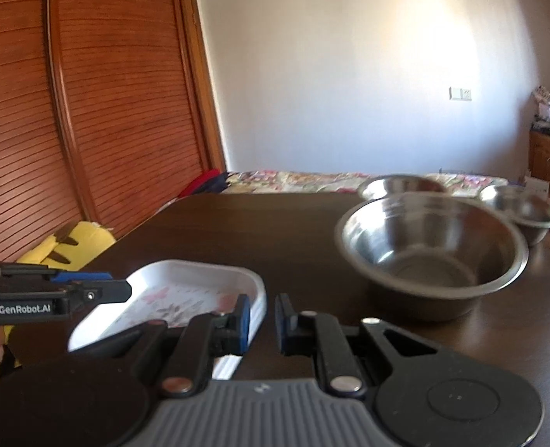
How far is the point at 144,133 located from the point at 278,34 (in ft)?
4.84

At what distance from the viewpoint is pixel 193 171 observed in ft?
4.47

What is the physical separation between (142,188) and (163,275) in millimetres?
910

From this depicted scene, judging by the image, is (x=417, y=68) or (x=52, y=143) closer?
(x=52, y=143)

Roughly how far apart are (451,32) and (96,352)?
7.546 ft

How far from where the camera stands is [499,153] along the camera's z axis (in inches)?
62.39

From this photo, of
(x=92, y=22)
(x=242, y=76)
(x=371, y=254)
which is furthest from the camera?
(x=242, y=76)

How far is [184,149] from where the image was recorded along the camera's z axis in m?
1.28

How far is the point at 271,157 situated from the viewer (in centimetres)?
236.2

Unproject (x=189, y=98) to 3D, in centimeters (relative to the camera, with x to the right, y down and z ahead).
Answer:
(-41.6, -61.5, 127.1)

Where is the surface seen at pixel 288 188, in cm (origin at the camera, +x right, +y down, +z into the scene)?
(6.5, -17.0, 138.6)

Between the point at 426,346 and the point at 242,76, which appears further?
the point at 242,76

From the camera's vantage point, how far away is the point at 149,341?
2.90 inches

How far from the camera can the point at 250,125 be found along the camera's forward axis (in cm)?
230.6

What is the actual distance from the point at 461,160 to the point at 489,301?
6.619 ft

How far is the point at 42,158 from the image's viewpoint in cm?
66.8

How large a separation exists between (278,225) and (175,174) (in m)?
0.97

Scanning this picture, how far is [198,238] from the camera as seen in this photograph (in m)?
0.41

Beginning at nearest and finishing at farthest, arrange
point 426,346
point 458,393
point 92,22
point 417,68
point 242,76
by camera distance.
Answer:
1. point 458,393
2. point 426,346
3. point 92,22
4. point 417,68
5. point 242,76

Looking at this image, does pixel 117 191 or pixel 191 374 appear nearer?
pixel 191 374

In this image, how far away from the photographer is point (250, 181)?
4.790 feet

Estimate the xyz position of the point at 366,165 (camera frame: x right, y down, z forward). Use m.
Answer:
(0.696, -0.446, 2.081)

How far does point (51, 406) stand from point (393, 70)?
219.3cm
